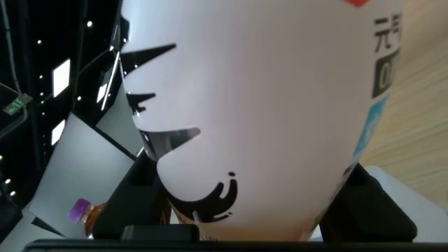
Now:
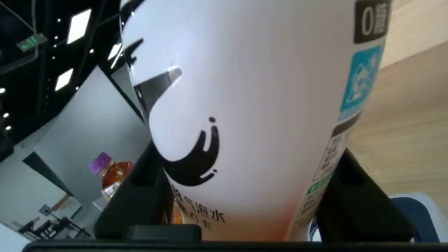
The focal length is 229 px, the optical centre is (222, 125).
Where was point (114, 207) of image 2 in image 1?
on the gripper
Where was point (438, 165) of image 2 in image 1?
[405, 130]
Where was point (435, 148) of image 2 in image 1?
[399, 113]
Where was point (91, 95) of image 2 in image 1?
[72, 142]
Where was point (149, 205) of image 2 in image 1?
on the gripper
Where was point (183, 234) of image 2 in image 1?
on the gripper
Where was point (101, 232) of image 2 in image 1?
on the gripper
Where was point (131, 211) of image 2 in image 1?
on the gripper
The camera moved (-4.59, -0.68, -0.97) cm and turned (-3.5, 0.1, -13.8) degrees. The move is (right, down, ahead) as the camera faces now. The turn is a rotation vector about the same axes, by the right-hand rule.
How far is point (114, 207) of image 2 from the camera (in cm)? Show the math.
Match in image 1: it moves with the camera, so can't triangulate
Depth ≈ 7.2 cm
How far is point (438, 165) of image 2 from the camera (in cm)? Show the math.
Match in image 1: (405, 130)
Lens distortion: small
Corrected for the turn = (405, 130) rotated by (3.5, -0.1, 13.8) degrees = (399, 159)
Shift in x = 399 - 438 = -39 px
Pixels from centre = 399 - 222 = 177 px
Depth = (focal length * move right - pixels from centre * move ahead) / shift = (229 * (-4.59) - 177 * (-0.97)) / (-39) = (-1051.11 - (-171.69)) / (-39) = -879.42 / (-39) = 22.5 cm
